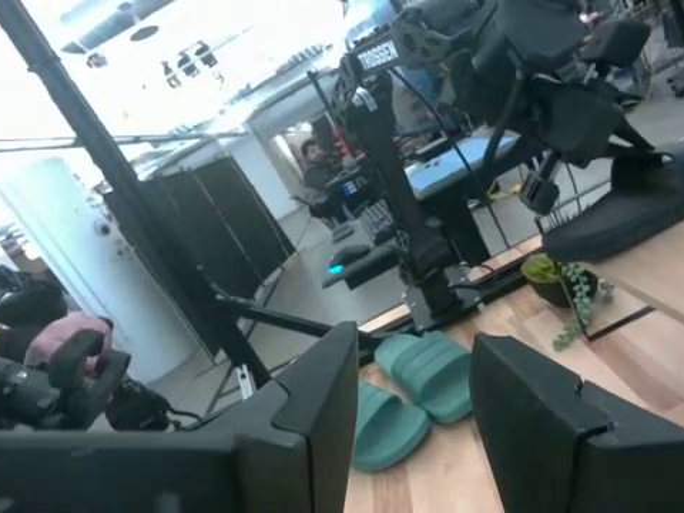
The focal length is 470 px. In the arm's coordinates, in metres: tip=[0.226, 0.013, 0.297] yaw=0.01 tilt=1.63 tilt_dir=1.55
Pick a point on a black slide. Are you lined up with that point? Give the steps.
Black slide: at (676, 181)
Spot straight below the gripper: below the picture
Error right in the picture ≈ 0.248 m
Error up in the picture ≈ 0.342 m
Picture right, in the arm's axes = (cos(yaw), sin(yaw)) = (cos(0.01), sin(0.01)) = (1.000, 0.010)
Picture up, in the arm's axes = (-sin(yaw), cos(yaw)) = (-0.010, 1.000)
Move = error right * picture right + error up * picture up = 0.248 * (1.000, 0.010) + 0.342 * (-0.010, 1.000) = (0.245, 0.344) m
Goal = tip + move = (0.226, 0.013) + (0.245, 0.344) = (0.471, 0.357) m
Distance to move = sqrt(0.245^2 + 0.344^2) = 0.422 m
Lined up (within 0.02 m)? 0.422 >= 0.02, so no
